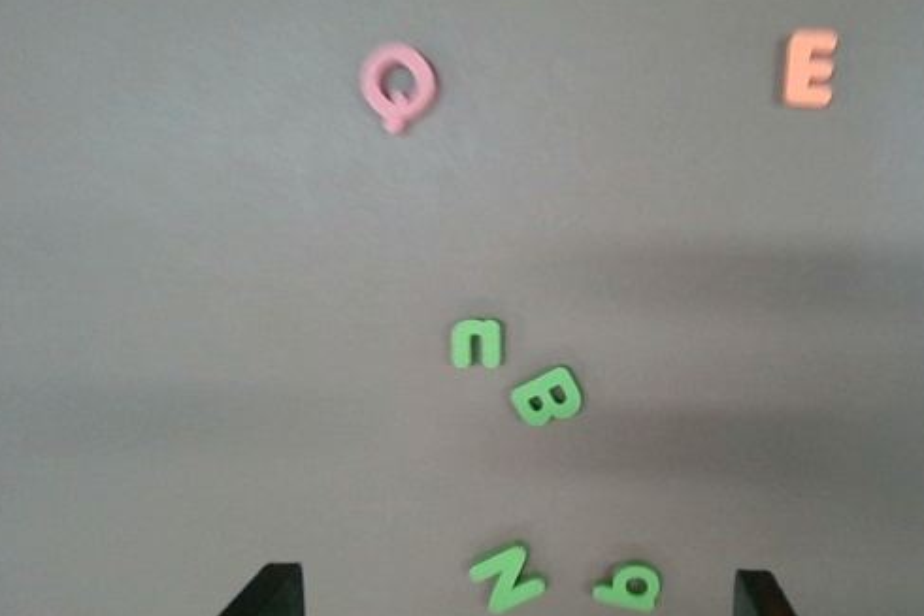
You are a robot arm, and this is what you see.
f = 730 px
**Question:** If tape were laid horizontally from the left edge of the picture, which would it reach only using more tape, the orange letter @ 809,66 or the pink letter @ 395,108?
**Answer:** the orange letter

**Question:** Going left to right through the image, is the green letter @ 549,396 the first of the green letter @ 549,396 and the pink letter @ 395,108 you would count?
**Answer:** no

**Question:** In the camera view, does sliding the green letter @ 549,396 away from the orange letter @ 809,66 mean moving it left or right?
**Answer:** left

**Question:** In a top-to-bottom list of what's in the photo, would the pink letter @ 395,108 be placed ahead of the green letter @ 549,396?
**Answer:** yes

